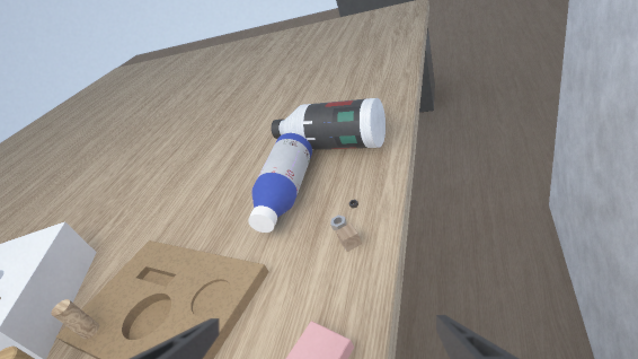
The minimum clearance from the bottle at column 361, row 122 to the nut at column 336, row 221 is 120 mm.
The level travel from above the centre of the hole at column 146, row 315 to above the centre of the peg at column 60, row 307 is 62 mm.
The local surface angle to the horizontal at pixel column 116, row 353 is 0°.
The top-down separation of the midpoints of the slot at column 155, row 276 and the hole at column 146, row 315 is 53 mm.
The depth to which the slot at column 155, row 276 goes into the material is 8 mm.
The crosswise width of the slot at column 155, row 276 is 16 mm.
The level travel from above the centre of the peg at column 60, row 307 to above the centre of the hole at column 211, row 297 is 131 mm.
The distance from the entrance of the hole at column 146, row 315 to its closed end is 12 mm.
